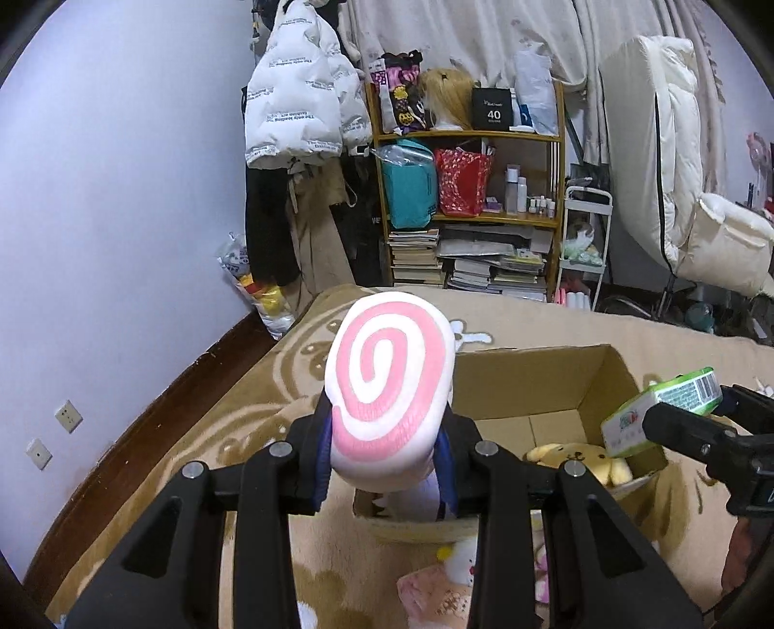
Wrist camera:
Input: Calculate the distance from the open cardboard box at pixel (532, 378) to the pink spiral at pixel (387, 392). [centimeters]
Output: about 22.6 cm
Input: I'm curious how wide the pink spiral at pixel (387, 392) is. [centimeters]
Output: about 4.6 cm
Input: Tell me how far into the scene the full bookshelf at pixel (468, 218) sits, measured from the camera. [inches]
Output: about 40.5 in
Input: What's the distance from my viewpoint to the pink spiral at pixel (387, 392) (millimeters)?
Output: about 99 mm
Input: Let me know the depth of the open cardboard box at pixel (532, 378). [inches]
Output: about 10.5 in
